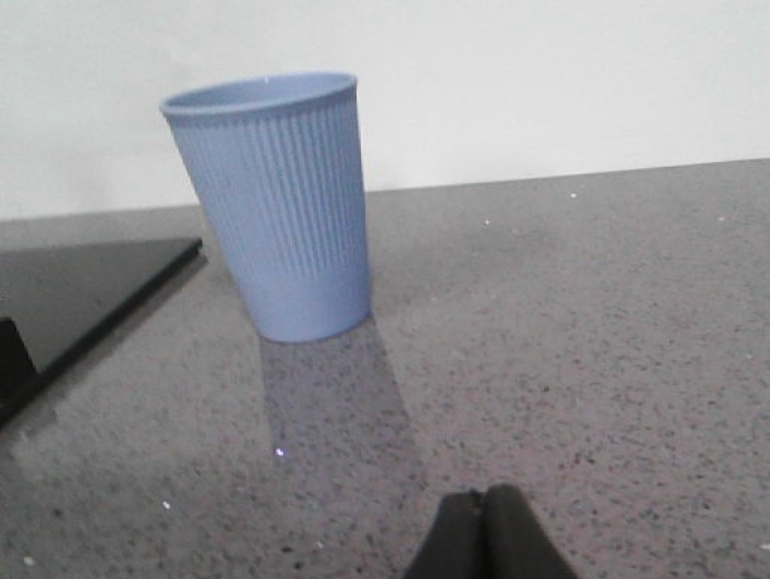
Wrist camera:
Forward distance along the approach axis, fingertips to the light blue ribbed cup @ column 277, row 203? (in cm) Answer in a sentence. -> It's 20.1 centimetres.
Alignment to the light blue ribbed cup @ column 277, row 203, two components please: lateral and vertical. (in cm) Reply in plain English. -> 8.1 centimetres to the left and 2.0 centimetres up, then it's aligned.
